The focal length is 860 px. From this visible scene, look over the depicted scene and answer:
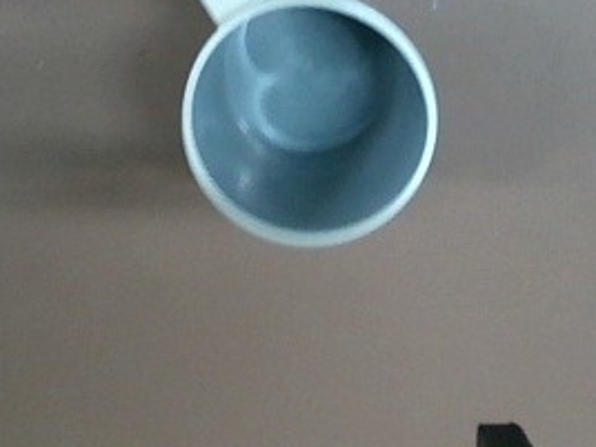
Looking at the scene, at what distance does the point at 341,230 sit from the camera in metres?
0.29

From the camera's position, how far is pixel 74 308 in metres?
0.40

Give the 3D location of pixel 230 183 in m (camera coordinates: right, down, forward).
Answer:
(-0.024, -0.015, 0.305)

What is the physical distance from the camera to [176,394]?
41.8 cm

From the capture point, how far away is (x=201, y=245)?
391mm

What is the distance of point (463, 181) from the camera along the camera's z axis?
1.246ft

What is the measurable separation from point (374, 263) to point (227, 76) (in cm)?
10.9

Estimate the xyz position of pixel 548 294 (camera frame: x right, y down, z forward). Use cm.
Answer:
(11.3, 3.1, 39.8)

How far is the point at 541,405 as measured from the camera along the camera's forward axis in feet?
1.37

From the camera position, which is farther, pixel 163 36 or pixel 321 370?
pixel 321 370

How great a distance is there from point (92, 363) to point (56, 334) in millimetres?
22

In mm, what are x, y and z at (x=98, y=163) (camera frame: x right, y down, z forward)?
(-88, -27, 379)

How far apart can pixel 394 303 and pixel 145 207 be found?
0.12 meters

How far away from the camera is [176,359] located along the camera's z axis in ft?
1.35

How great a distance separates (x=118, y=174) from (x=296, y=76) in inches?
3.58

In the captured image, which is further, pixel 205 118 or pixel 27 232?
pixel 27 232

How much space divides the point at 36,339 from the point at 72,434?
0.05 metres

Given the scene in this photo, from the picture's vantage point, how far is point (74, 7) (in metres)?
0.35

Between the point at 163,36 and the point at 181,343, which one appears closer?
the point at 163,36

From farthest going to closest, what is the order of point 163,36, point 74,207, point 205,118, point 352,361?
point 352,361
point 74,207
point 163,36
point 205,118

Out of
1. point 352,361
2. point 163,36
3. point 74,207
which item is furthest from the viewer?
point 352,361

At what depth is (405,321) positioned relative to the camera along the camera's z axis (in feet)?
1.32

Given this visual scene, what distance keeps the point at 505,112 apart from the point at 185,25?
142mm
